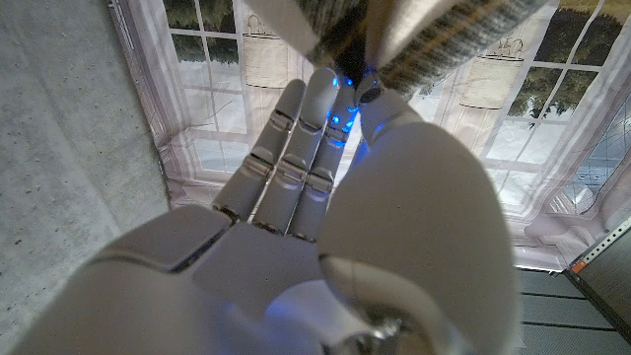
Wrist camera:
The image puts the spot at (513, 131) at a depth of 0.613 metres.
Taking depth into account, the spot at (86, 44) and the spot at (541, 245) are 1.499 metres apart.
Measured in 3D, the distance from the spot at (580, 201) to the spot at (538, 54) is 0.501 metres.
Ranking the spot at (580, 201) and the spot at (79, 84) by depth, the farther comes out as the spot at (580, 201).
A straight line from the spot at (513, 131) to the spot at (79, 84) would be 1.115 metres long.
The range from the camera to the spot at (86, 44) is 0.525 metres.
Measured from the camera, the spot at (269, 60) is 0.566 metres away.
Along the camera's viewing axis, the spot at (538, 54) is 0.525 metres out.
